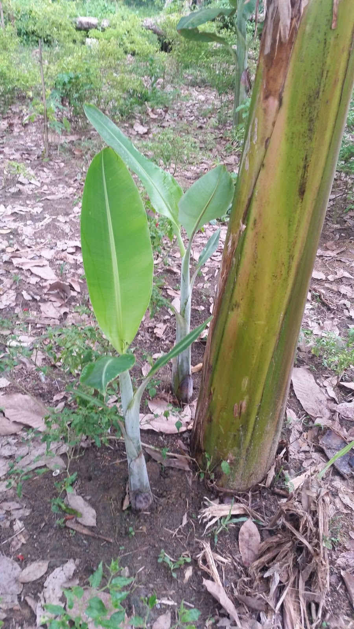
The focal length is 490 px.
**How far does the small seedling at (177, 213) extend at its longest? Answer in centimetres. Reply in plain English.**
Measured end to end, the small seedling at (177, 213) is approximately 67.4 centimeters.

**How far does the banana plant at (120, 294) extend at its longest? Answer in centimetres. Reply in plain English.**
Measured end to end, the banana plant at (120, 294) is approximately 63.6 centimeters.

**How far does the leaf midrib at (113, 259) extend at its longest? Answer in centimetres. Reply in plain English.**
Measured end to end, the leaf midrib at (113, 259) is approximately 34.1 centimeters.

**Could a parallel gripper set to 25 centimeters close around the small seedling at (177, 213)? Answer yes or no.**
No

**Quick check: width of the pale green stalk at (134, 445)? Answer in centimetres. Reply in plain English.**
The estimated width of the pale green stalk at (134, 445) is 3.2 centimeters.

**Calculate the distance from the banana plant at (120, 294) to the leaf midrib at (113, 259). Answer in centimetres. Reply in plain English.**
From the banana plant at (120, 294) to the leaf midrib at (113, 259) it is 6.4 centimeters.

